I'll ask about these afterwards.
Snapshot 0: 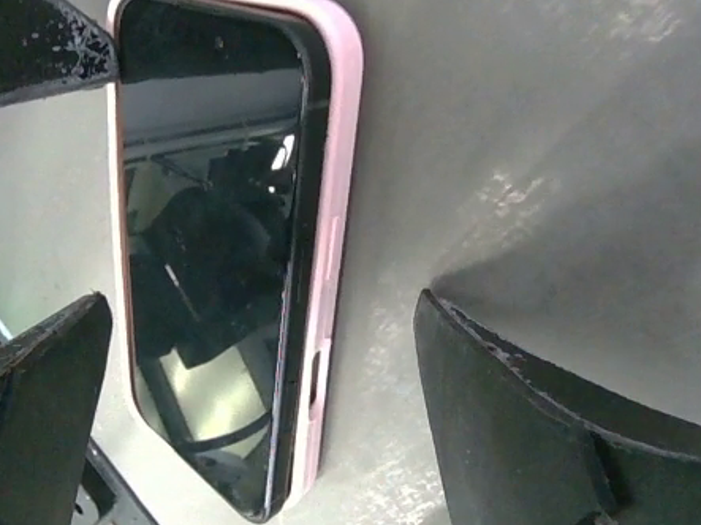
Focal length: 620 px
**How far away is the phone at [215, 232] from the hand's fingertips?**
Around 2.5 cm.

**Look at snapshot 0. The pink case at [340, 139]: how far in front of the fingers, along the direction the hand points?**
Around 2.3 cm.

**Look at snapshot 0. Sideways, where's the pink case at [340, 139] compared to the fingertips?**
Right by 1.8 cm.

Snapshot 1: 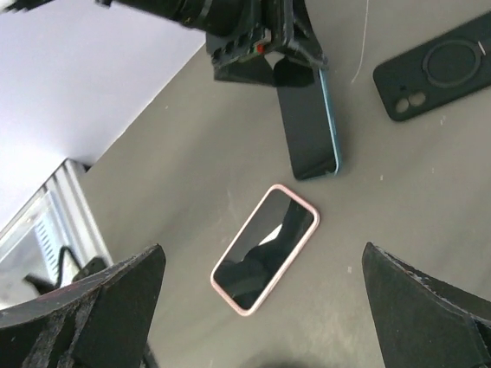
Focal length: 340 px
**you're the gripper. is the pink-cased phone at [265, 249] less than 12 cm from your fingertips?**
Nope.

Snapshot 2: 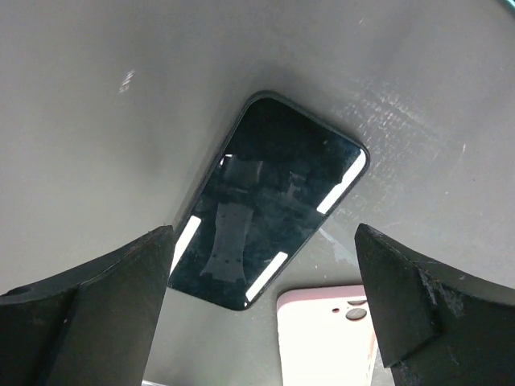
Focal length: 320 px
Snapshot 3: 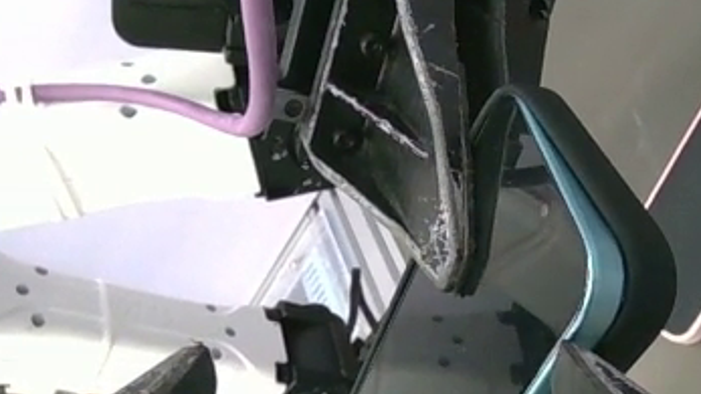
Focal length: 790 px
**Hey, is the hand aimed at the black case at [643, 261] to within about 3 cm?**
Nope.

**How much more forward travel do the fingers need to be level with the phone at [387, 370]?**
Around 4.4 cm.

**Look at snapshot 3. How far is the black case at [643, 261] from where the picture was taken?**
Around 13.9 cm.

